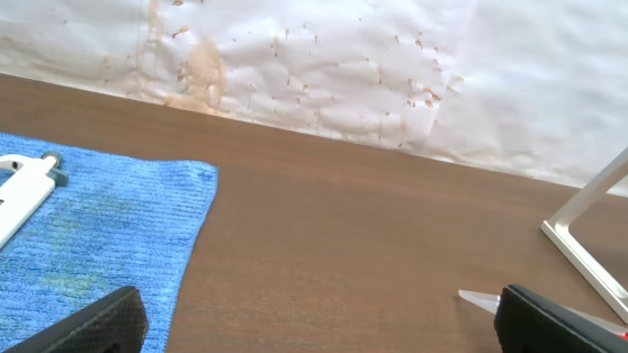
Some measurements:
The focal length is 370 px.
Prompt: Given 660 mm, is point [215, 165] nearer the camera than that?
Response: yes

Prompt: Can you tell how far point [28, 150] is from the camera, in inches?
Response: 15.4 in

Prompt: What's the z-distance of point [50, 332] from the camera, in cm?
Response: 7.3 cm

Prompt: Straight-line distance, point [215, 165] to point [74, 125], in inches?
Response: 7.6 in

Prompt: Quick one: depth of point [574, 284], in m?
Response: 0.427 m

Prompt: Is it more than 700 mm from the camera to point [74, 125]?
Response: no

